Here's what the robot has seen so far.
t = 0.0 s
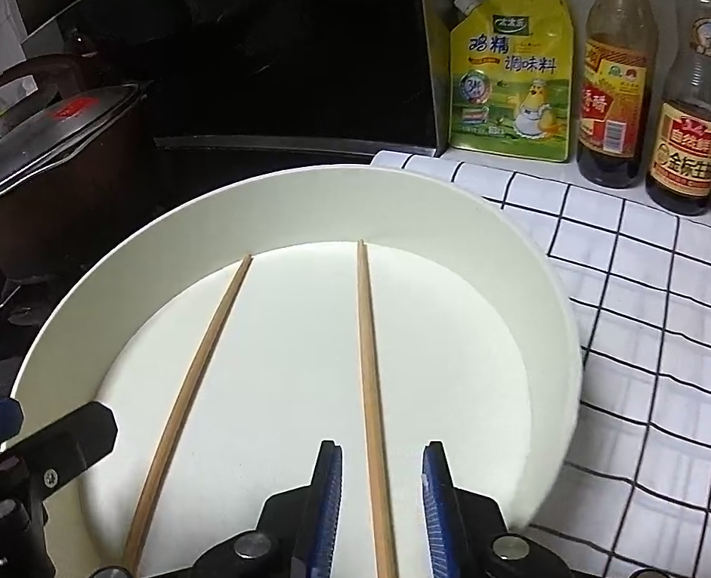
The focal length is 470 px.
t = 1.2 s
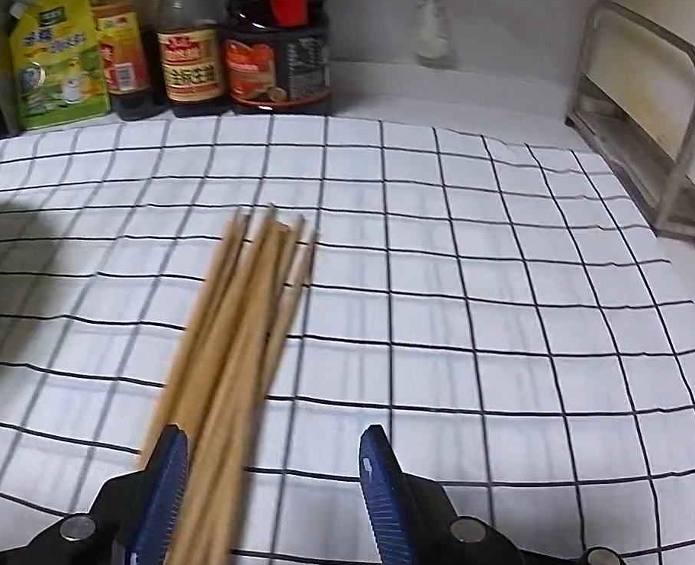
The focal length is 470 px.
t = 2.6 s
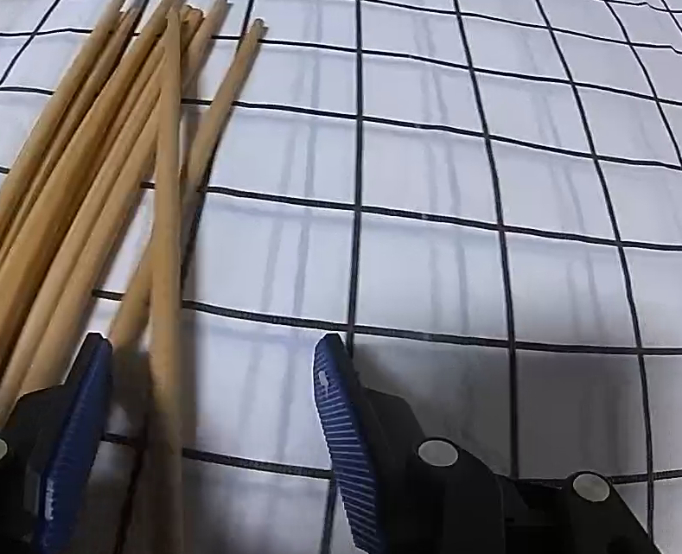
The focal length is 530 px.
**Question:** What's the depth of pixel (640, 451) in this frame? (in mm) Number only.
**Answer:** 133

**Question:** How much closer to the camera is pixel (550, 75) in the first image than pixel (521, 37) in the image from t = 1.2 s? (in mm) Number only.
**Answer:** 62

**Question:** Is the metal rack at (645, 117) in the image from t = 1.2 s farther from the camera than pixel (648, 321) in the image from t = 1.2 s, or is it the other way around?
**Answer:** metal rack at (645, 117) in the image from t = 1.2 s

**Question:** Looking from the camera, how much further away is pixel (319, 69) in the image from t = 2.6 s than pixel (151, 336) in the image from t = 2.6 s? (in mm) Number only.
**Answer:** 60

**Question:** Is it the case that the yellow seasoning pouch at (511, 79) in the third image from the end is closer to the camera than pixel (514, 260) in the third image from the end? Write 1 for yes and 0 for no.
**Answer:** 0

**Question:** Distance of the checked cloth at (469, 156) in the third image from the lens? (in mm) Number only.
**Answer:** 177

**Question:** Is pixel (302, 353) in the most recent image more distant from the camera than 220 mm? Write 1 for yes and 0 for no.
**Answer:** 0

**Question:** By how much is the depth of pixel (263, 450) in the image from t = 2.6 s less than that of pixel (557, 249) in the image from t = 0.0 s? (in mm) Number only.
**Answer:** 201

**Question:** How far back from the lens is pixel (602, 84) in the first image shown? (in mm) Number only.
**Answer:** 325

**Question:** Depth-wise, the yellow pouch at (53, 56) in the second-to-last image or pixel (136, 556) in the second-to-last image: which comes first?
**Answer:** pixel (136, 556) in the second-to-last image

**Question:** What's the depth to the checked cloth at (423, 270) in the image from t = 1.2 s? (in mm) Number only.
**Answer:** 293

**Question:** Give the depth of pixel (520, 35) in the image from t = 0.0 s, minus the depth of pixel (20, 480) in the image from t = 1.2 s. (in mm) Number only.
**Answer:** 223

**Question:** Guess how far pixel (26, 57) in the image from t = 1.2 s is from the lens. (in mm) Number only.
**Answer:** 420

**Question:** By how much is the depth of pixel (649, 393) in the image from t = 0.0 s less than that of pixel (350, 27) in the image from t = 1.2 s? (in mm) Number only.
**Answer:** 232

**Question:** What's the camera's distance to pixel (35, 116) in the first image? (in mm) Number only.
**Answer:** 312

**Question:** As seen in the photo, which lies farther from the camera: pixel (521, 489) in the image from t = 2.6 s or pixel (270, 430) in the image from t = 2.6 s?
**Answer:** pixel (270, 430) in the image from t = 2.6 s

